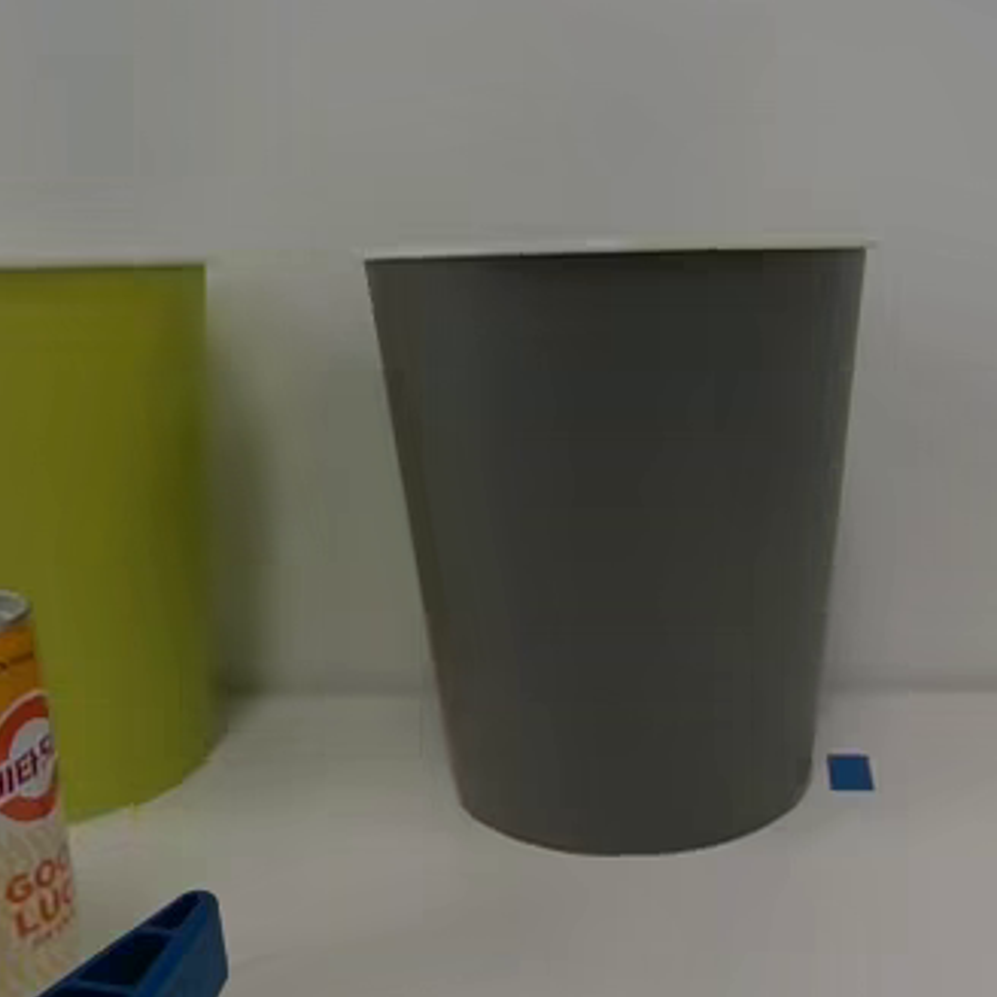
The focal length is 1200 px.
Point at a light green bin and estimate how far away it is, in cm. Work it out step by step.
Position in the image: (71, 506)
Edges: (69, 268), (87, 815)
Apparent size = √((87 - 69)² + (815 - 268)²) = 547 px
True size ≈ 22.5 cm
Distance from the camera = focal length · true size / apparent size = 1200 · 22.5 / 547 = 49.4 cm
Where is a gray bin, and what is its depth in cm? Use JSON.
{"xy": [615, 533], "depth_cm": 41.9}
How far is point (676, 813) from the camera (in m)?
0.459
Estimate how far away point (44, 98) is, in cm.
56.3
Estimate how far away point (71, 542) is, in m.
0.468
